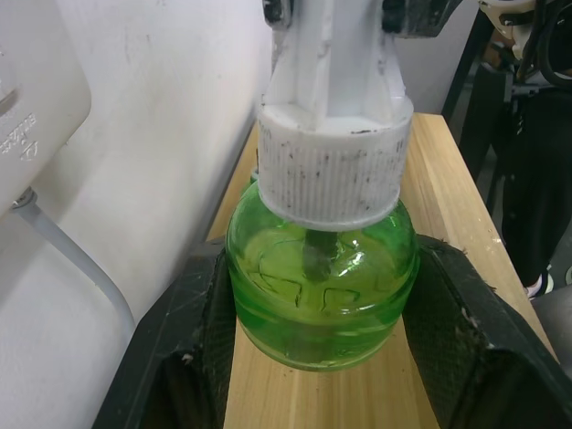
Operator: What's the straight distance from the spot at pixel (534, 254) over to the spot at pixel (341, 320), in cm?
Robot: 100.4cm.
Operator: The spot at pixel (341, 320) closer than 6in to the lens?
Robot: Yep.
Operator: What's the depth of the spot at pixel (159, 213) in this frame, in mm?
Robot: 287mm.
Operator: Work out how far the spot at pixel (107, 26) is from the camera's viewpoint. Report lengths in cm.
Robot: 19.6cm.
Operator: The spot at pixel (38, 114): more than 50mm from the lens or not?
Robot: Yep.
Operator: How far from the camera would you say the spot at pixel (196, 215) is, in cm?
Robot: 37.0cm.
